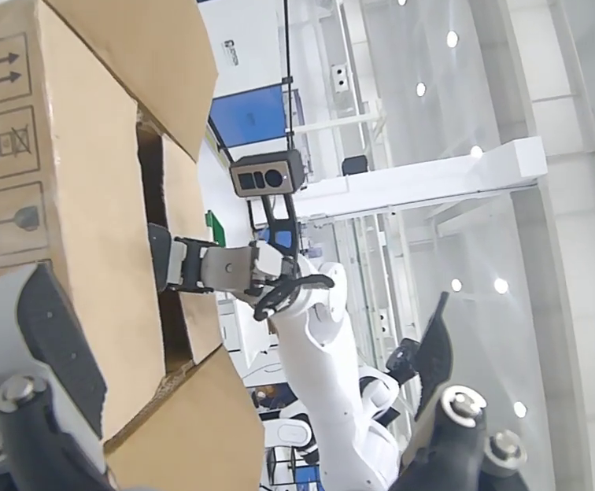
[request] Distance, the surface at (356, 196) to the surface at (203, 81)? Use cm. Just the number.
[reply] 518.1
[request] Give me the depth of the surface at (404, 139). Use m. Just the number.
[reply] 6.217
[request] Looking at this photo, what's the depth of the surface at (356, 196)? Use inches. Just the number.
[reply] 216.4
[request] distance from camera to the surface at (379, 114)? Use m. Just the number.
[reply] 6.217
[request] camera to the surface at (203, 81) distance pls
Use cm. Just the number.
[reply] 42.3
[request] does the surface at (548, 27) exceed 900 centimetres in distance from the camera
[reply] No
